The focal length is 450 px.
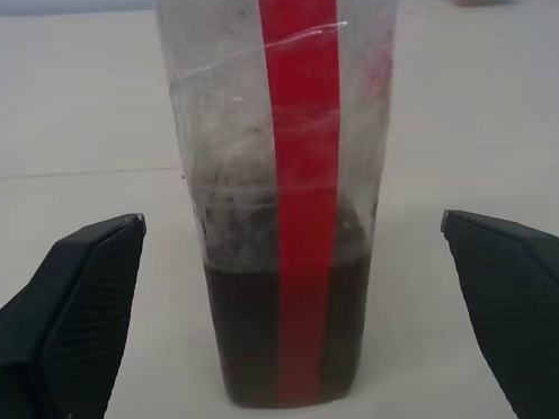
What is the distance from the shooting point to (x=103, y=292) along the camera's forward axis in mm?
75

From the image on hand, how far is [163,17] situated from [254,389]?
4.18 inches

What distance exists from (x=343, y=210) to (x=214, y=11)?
0.051 m

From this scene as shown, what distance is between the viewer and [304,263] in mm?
109

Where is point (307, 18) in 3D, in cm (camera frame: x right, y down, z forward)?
(0.5, -3.4, 7.7)

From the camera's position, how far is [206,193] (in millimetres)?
98

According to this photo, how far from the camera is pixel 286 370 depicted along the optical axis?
0.130 metres

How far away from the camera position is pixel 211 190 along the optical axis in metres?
0.097

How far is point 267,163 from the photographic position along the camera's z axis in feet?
0.304

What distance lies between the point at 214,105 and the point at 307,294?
55mm

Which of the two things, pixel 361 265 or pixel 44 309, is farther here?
pixel 361 265

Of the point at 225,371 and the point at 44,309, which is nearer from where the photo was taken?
the point at 44,309

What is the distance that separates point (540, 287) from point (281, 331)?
6.8cm

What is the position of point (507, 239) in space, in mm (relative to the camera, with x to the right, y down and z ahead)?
(40, 5, 80)

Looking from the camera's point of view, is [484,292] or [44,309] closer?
[44,309]

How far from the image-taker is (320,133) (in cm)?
9.0

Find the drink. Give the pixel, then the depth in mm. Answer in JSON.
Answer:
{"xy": [289, 327], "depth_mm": 120}

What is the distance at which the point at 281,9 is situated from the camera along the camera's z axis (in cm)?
7.6
